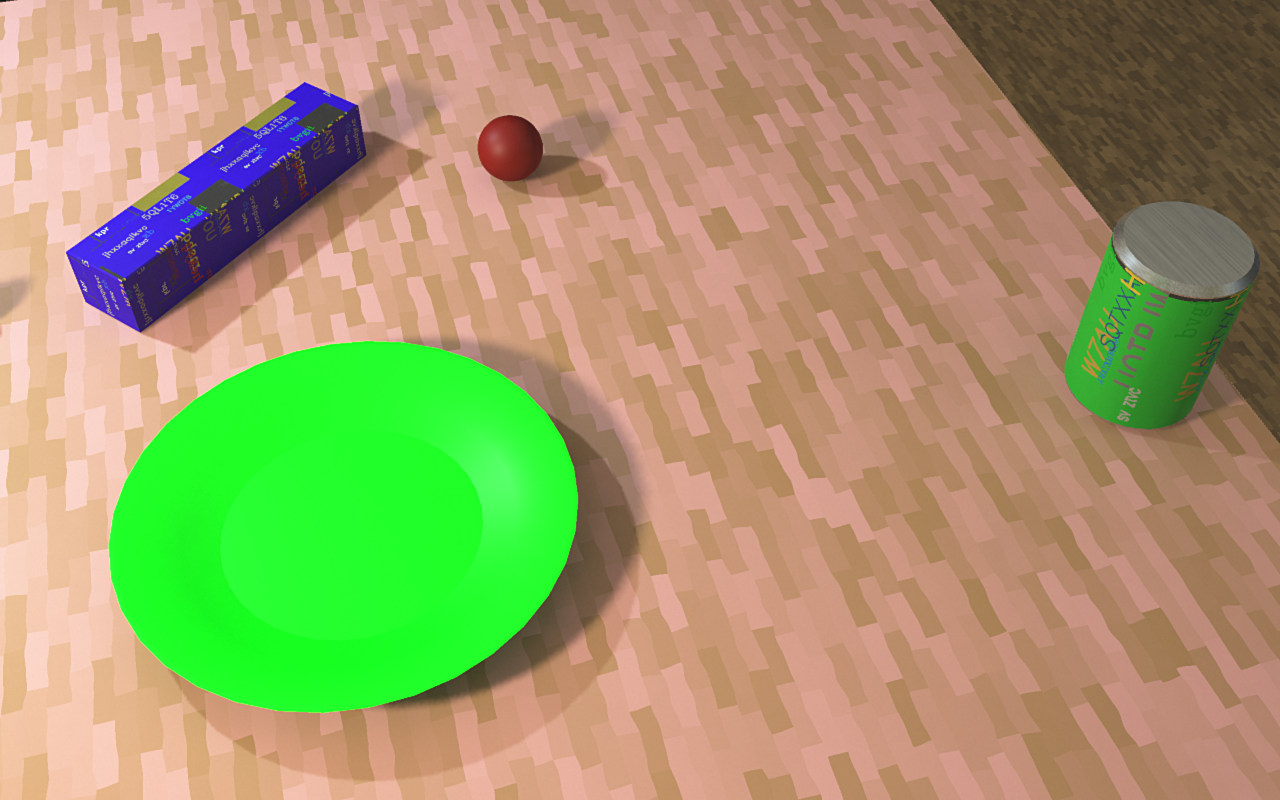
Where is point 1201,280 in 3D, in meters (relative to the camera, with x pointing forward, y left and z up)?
(0.679, -0.283, 0.060)

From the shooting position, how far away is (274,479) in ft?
2.36

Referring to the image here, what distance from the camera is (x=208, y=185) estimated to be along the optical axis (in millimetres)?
820

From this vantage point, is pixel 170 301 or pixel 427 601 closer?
pixel 427 601

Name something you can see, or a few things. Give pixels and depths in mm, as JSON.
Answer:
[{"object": "box", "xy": [217, 206], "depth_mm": 807}, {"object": "can", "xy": [1159, 313], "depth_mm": 690}]

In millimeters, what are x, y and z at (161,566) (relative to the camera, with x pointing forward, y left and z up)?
(667, 237, -82)

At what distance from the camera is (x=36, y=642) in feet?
2.15

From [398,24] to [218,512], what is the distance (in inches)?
18.31

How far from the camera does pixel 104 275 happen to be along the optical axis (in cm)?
77.0

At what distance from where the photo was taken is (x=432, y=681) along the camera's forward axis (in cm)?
61.7

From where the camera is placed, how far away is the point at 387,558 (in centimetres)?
68.5

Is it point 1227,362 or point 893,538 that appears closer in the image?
point 893,538

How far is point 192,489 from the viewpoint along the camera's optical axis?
70.3cm

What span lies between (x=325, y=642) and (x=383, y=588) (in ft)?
0.13

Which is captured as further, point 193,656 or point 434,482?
point 434,482

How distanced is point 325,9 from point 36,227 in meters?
0.29

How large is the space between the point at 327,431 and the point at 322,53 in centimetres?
37.3

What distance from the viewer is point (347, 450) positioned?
2.402ft
